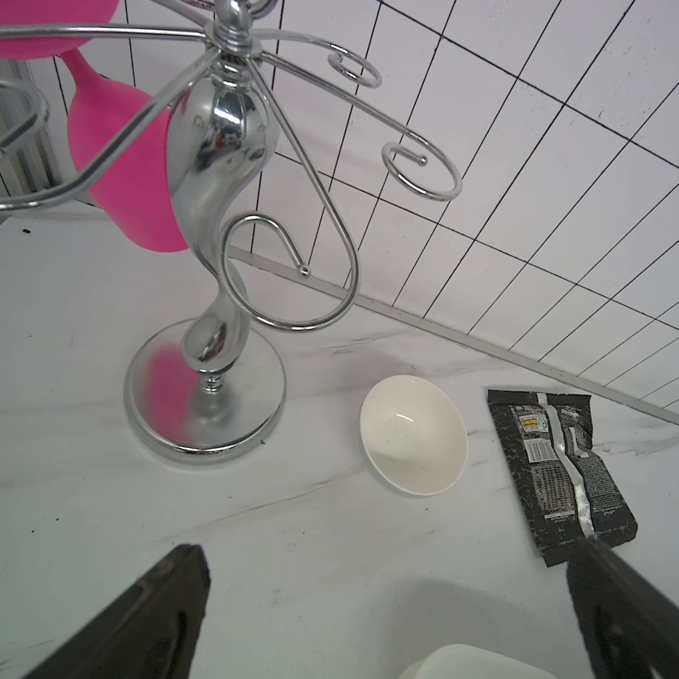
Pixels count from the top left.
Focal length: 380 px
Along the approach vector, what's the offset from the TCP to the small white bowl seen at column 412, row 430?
About 28.5cm along the axis.
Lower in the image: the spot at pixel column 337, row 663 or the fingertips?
In the image, the spot at pixel column 337, row 663 appears lower than the fingertips.
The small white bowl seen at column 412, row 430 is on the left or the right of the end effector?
The answer is right.
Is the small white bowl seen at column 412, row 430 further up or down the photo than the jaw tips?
In the photo, the small white bowl seen at column 412, row 430 appears further up.
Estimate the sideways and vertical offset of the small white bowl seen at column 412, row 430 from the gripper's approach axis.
The gripper should go 4.1cm to the right and 19.4cm down.
